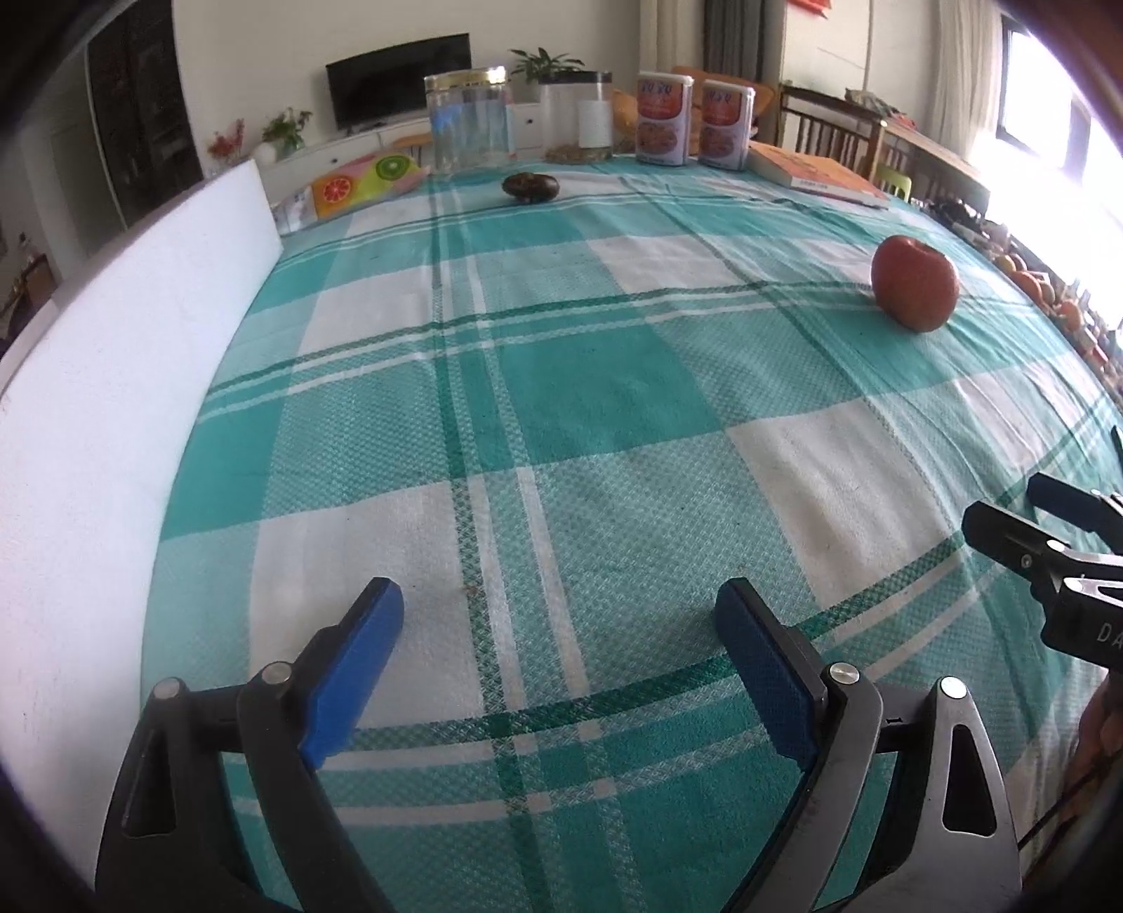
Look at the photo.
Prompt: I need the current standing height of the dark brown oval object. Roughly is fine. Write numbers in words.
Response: twenty-three millimetres

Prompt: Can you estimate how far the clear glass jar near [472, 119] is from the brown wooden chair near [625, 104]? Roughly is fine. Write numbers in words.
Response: two hundred five millimetres

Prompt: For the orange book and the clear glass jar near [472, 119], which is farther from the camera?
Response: the orange book

